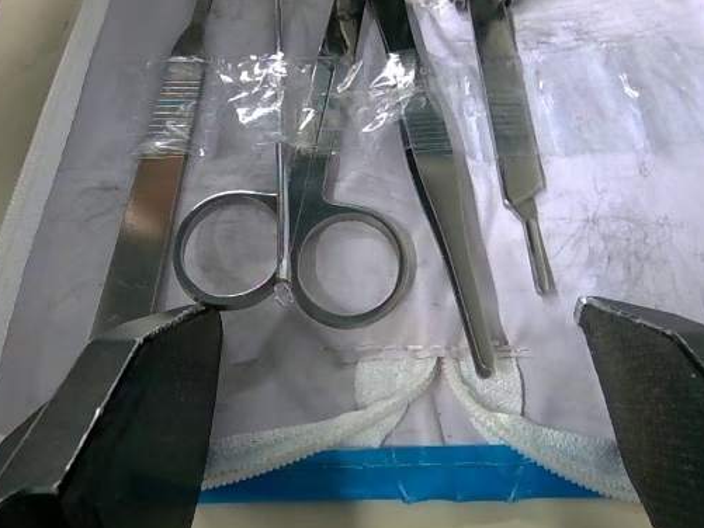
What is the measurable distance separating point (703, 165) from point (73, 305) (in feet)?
0.468

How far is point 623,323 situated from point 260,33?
0.120m

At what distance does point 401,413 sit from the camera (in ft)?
0.319

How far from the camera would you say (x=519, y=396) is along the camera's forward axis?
0.324ft

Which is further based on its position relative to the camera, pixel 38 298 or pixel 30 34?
pixel 30 34

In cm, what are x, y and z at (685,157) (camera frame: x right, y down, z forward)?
(7.7, -2.4, 12.8)

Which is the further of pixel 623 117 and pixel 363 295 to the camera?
pixel 623 117

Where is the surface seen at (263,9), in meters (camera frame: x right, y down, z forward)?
(-0.025, -0.073, 0.158)

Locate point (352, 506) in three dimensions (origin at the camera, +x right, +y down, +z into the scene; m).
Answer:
(0.000, 0.041, 0.091)

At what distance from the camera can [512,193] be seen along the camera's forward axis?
0.403 feet

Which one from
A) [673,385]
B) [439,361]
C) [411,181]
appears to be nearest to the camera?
[673,385]

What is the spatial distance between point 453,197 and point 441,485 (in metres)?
0.059

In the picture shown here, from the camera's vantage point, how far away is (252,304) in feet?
0.349

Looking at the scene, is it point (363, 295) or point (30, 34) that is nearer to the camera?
point (363, 295)

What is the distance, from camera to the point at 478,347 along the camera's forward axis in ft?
0.331

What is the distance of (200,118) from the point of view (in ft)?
0.452

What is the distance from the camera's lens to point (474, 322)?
0.339ft

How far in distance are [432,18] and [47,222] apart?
11.2 centimetres

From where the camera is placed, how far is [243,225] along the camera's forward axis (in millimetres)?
121

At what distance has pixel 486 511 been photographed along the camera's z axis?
9.0cm

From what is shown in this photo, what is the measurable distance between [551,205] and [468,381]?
0.150ft

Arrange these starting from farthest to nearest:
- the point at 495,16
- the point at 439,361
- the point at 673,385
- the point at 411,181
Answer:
the point at 495,16 > the point at 411,181 > the point at 439,361 > the point at 673,385

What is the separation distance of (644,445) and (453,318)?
0.129 feet
